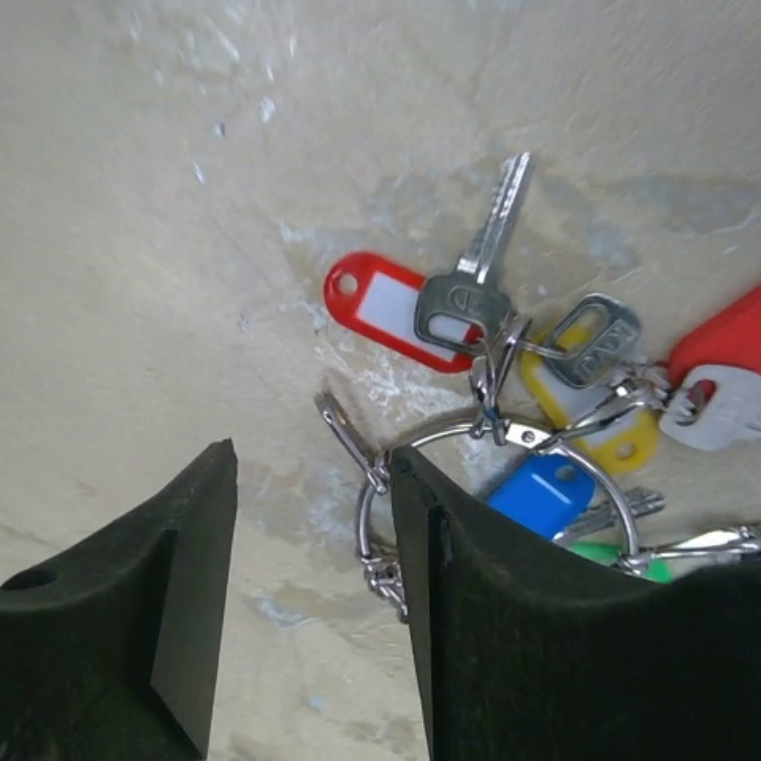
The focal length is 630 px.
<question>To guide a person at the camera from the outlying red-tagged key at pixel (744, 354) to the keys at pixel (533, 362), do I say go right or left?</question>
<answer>Left.</answer>
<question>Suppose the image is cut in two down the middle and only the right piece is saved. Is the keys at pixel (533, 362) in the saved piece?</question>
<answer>Yes.</answer>
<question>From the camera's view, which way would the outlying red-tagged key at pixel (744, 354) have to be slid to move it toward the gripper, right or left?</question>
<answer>Left.</answer>
